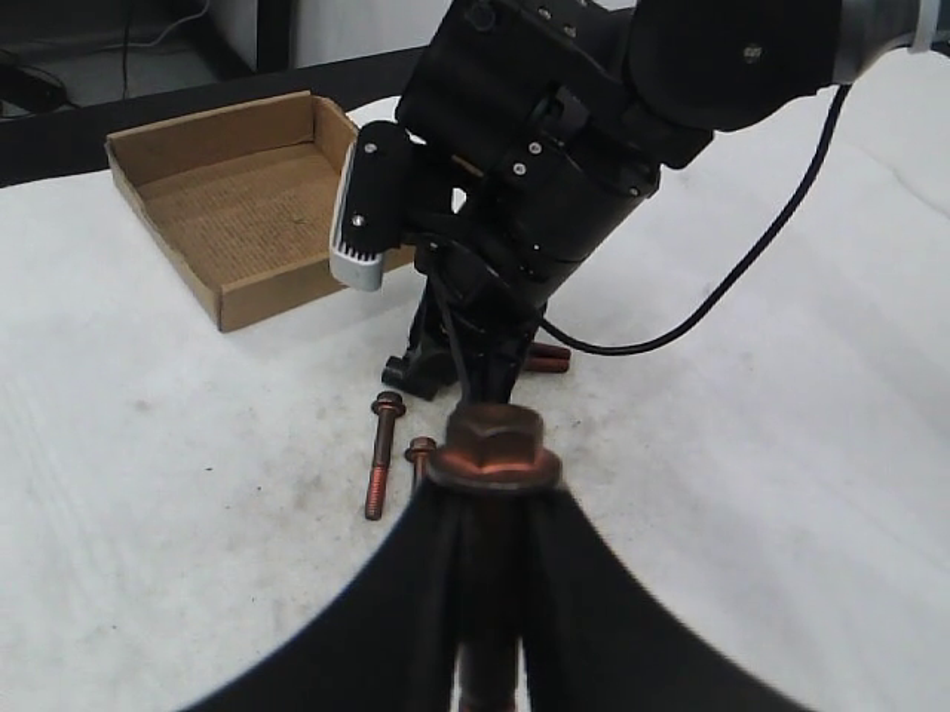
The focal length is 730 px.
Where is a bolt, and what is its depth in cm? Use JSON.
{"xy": [388, 407], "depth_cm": 42.2}
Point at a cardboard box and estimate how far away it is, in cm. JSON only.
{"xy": [232, 186], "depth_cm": 52.7}
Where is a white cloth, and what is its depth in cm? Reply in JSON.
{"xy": [760, 466], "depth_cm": 47.7}
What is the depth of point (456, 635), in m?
0.108
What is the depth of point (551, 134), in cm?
29.8
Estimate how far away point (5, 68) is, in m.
1.541
